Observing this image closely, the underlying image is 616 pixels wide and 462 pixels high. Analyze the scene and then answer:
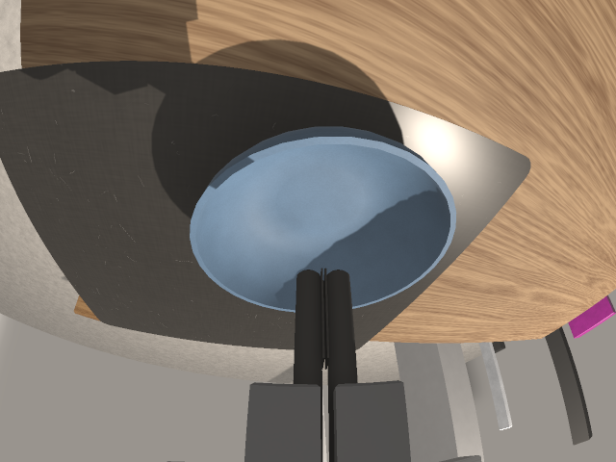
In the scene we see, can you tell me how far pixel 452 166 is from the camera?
0.151 meters

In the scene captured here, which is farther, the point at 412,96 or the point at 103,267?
the point at 103,267

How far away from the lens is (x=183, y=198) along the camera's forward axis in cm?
16.1

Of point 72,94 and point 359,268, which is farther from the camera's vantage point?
point 359,268

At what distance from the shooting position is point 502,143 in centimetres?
13.8

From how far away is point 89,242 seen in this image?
18.7cm

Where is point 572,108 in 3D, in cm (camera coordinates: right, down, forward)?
(15.8, -7.3, 11.4)

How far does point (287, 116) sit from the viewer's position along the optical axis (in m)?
0.127

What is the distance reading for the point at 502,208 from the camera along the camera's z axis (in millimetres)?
178

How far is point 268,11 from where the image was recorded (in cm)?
9.0

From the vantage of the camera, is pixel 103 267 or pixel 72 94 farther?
pixel 103 267

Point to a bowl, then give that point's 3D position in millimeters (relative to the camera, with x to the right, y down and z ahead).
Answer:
(322, 217), at (9, -8, 173)

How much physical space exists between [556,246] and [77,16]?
39.8 centimetres

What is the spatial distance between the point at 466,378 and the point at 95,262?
5.442 feet

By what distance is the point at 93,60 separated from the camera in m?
0.093

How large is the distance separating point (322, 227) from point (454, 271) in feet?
0.462

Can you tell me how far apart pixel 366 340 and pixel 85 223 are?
0.333 metres

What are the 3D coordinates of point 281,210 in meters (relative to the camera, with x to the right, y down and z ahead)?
(-0.015, -0.012, 0.167)
